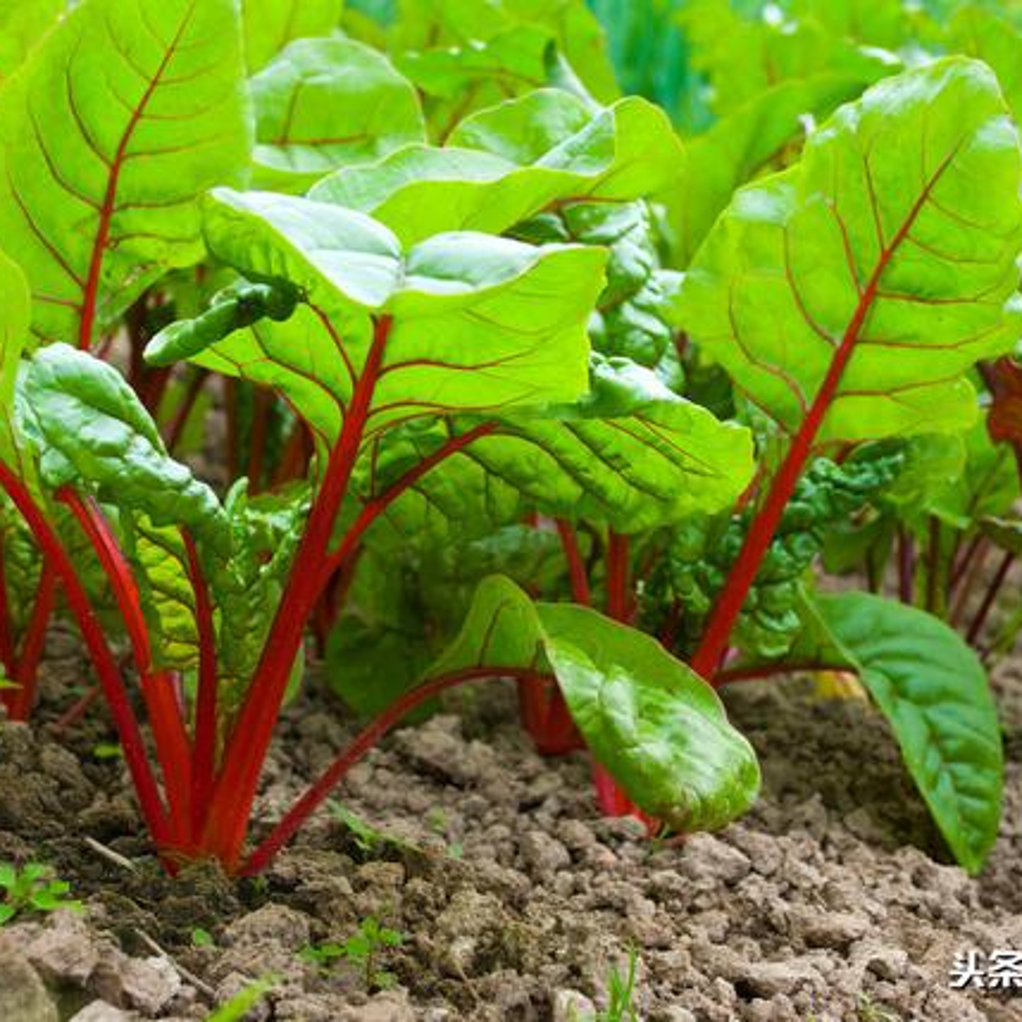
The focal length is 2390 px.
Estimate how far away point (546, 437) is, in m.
0.80
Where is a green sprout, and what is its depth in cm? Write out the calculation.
Location: (360, 954)
Edges: (301, 951), (396, 946)
Size in pixels = sqrt((396 - 301)^2 + (951 - 946)^2) = 95 px
Physical size ≈ 3.0 cm
Distance = focal length * physical size / size in pixels = 2390 * 3.0 / 95 = 75.5 cm
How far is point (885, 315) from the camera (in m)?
0.83
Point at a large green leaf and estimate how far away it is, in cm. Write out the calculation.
Location: (406, 294)
Edges: (215, 256), (582, 341)
Size in pixels = sqrt((582 - 215)^2 + (341 - 256)^2) = 377 px
Physical size ≈ 10.8 cm
Distance = focal length * physical size / size in pixels = 2390 * 10.8 / 377 = 68.5 cm
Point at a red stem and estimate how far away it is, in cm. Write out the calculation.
Location: (291, 622)
Edges: (225, 865), (387, 318)
Size in pixels = sqrt((387 - 225)^2 + (865 - 318)^2) = 570 px
Physical size ≈ 18.5 cm
Distance = focal length * physical size / size in pixels = 2390 * 18.5 / 570 = 77.6 cm
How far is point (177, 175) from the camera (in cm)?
79.5
